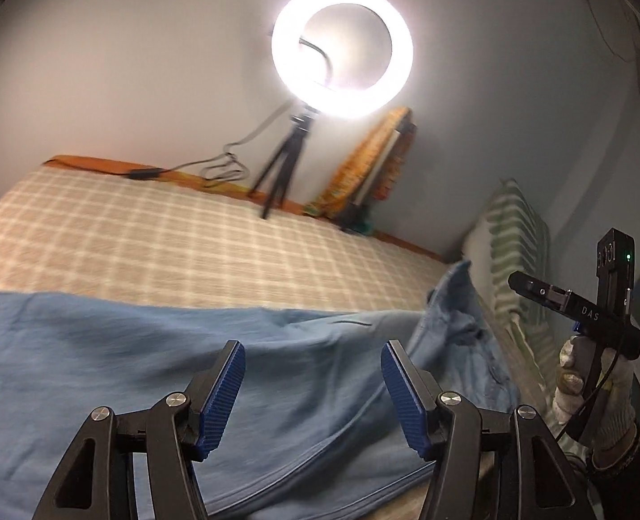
The estimated depth of the light blue pants @ column 149, row 357 from the camera is 8 inches.
Comparing the bed @ column 149, row 240 and the striped pillow @ column 516, row 254, the more distant object is the striped pillow.
Measured from the camera, the spot at pixel column 140, row 70 is 12 inches away.
The vector from the bed @ column 149, row 240 to the striped pillow @ column 516, row 254 has a length of 38 inches.
